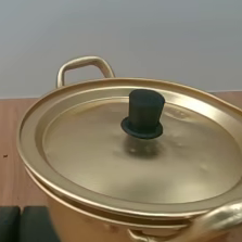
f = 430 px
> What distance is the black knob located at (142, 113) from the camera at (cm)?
27.7
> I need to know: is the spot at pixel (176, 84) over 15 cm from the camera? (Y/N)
Y
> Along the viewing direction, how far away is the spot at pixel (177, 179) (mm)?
254
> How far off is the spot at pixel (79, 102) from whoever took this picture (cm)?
33.6
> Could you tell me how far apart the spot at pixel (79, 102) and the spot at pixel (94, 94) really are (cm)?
1.7
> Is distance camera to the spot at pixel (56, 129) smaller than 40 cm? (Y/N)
Y
